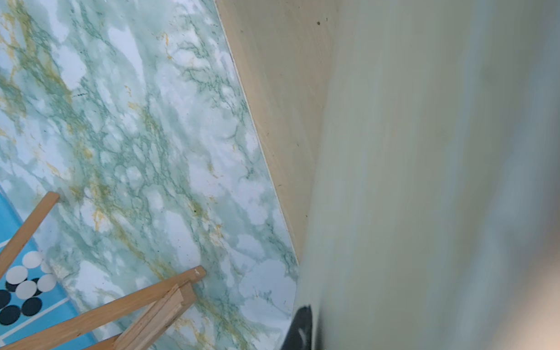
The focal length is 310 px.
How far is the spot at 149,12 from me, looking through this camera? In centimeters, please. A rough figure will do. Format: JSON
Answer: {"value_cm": 33}
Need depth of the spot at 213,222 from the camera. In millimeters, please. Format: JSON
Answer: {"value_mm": 405}
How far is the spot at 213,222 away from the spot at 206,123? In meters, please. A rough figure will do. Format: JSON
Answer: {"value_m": 0.12}
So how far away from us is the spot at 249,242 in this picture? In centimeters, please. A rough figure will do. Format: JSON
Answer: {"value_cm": 40}
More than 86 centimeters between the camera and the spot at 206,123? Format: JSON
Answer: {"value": false}
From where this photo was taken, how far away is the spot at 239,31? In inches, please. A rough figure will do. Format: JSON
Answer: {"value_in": 12}
